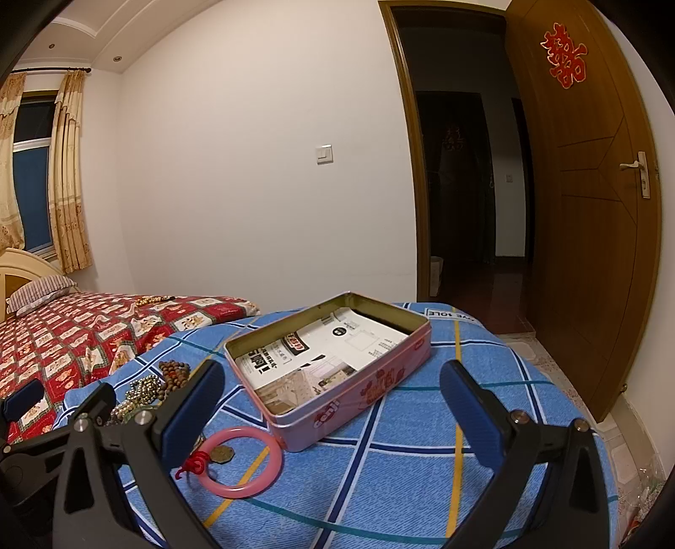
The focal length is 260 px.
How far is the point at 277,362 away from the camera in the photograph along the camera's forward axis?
303mm

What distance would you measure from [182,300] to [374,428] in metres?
0.616

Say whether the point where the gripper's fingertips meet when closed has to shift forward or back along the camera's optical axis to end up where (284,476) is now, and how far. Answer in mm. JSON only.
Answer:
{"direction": "forward", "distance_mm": 29}

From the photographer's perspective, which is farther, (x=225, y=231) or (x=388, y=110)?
(x=225, y=231)

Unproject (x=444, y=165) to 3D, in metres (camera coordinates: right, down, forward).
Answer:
(1.216, -1.302, 2.322)

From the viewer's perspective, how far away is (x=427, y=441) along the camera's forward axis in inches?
6.80

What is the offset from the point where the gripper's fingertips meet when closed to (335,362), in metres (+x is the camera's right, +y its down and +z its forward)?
(0.005, 0.049, 0.162)

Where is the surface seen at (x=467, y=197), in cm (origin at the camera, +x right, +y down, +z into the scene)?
(147.5, -97.5, 236.8)

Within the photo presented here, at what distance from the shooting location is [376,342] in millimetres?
313

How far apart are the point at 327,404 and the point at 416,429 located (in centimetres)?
8.0

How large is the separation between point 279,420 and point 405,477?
10.3cm

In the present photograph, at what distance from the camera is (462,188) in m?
2.352

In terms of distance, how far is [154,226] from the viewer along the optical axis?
1595 mm

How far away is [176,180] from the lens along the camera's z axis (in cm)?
142.9

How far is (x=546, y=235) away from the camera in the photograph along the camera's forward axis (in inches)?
40.85

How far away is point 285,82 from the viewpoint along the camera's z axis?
3.541ft

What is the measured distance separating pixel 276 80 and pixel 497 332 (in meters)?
1.990

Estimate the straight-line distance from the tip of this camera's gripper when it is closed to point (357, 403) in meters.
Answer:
0.111

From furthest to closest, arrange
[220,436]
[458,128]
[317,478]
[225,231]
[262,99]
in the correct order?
[458,128] > [225,231] > [262,99] > [220,436] > [317,478]

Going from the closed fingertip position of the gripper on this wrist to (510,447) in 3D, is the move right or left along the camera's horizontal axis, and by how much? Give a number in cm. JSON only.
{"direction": "right", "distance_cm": 5.0}

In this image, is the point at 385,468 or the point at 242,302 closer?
the point at 385,468

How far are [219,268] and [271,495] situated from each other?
5.253 feet

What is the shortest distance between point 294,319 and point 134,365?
25.7 cm

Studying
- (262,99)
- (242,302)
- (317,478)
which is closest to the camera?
(317,478)

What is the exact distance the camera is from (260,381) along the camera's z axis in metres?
0.273

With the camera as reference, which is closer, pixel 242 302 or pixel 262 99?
pixel 242 302

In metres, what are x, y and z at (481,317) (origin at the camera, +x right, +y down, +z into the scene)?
(1.065, 0.201, 1.577)
